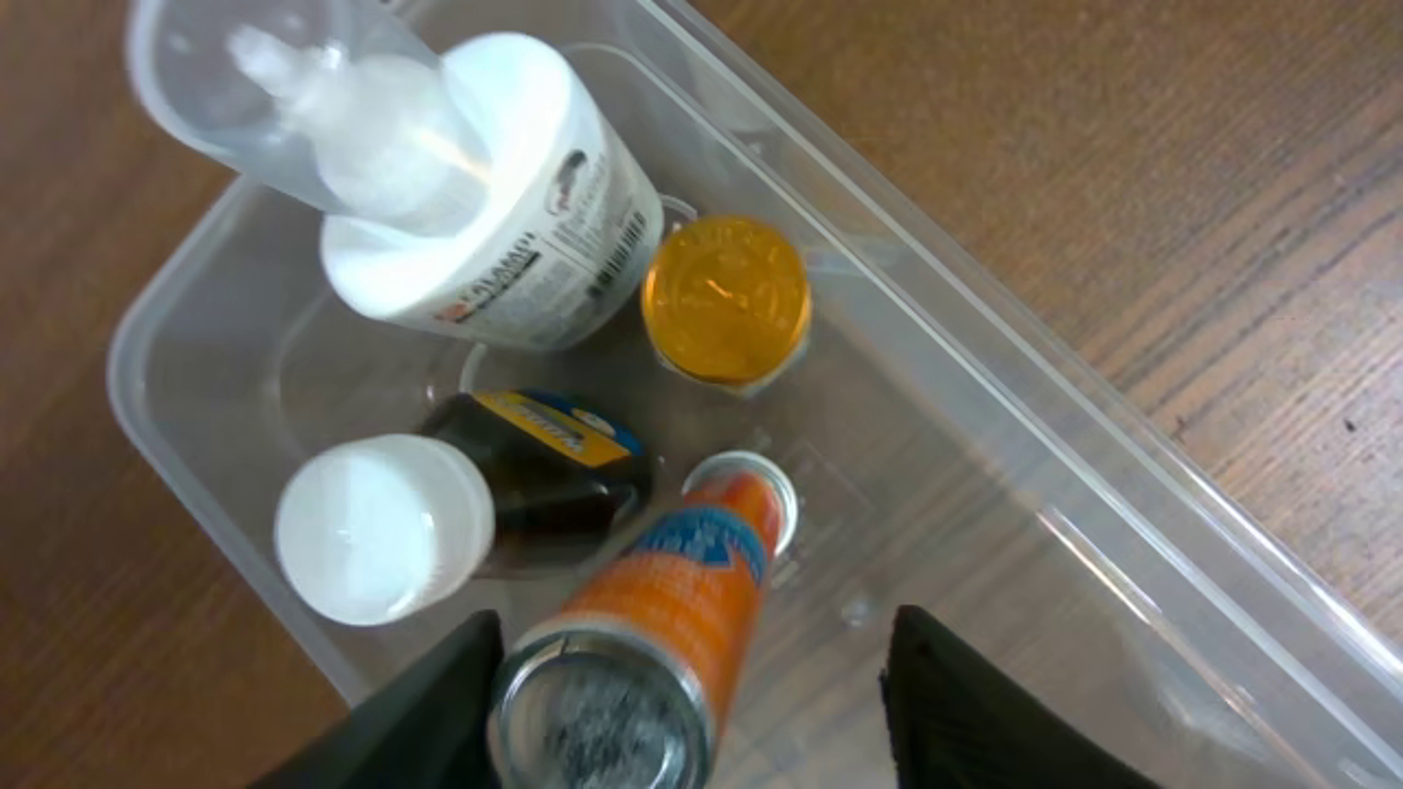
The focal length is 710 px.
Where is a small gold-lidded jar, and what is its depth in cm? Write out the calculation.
Position in the image: (728, 303)
Opposite edges: (647, 274), (807, 327)
Span in pixels = sqrt((807 - 647)**2 + (327 - 274)**2) = 169 px
True span ~ 4.0 cm
Depth = focal length * true span / span in pixels = 710 * 4.0 / 169 = 16.8 cm
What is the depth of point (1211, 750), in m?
0.199
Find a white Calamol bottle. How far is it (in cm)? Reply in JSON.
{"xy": [454, 154], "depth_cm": 12.0}
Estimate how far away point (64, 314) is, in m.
0.261
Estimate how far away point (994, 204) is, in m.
0.210
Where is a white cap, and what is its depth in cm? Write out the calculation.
Position in the image: (382, 533)
Opposite edges: (344, 445), (424, 606)
Span in pixels = sqrt((424 - 344)**2 + (606 - 445)**2) = 180 px
True span ~ 3.0 cm
Depth = focal length * true span / span in pixels = 710 * 3.0 / 180 = 11.8 cm
